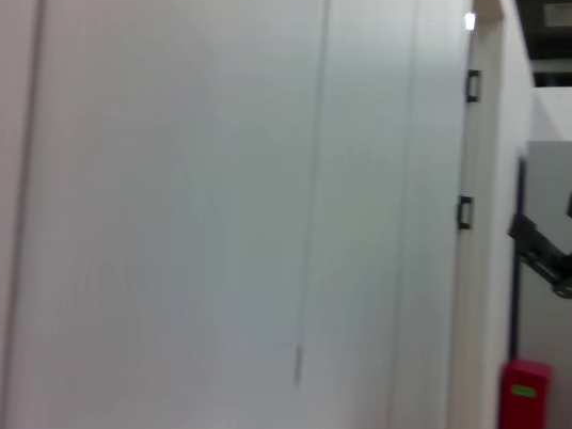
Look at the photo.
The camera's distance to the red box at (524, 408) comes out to 1646 millimetres.
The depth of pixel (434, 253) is 1223 millimetres.
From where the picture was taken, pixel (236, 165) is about 540 millimetres away.
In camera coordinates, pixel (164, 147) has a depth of 450 millimetres.
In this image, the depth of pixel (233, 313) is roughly 551 millimetres.
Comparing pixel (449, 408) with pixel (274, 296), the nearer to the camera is pixel (274, 296).
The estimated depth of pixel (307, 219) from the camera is 687 millimetres.
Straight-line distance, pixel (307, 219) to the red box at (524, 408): 1220 millimetres.
